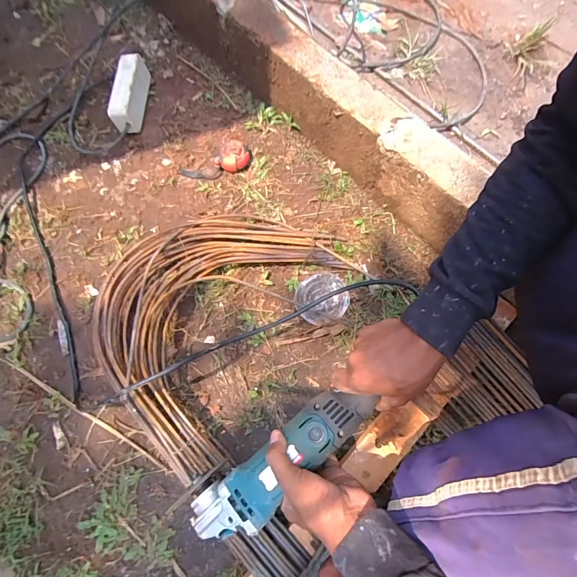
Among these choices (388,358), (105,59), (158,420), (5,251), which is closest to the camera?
(388,358)

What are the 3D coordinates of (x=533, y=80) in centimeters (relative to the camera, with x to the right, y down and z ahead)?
(52.8, -44.9, 75.0)

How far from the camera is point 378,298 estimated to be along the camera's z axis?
0.60 m

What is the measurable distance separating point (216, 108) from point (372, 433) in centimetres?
68.2

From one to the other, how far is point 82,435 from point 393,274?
0.56 metres

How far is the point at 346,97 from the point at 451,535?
0.59 metres

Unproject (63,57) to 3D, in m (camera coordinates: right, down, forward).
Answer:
(-0.500, -0.512, 0.774)

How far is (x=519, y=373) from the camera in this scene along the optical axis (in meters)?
0.52

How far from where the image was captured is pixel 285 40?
611mm

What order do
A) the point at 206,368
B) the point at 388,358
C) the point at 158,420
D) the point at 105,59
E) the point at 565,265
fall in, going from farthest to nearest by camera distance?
1. the point at 105,59
2. the point at 206,368
3. the point at 158,420
4. the point at 388,358
5. the point at 565,265

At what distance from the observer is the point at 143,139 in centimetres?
70.3

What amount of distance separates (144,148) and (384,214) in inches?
19.30

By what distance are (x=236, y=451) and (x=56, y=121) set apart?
2.403 feet

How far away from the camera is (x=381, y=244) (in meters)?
0.63

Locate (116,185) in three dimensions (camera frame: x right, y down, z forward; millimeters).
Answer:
(-328, -197, 665)

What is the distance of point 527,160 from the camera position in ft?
1.03

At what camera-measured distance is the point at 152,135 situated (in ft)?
2.33

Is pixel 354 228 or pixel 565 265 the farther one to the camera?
pixel 354 228

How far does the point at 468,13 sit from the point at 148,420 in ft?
3.55

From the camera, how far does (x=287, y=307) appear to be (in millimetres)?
590

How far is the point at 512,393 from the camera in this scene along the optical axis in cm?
51.6

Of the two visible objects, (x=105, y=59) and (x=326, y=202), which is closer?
(x=326, y=202)

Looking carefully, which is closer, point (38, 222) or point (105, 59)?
point (38, 222)
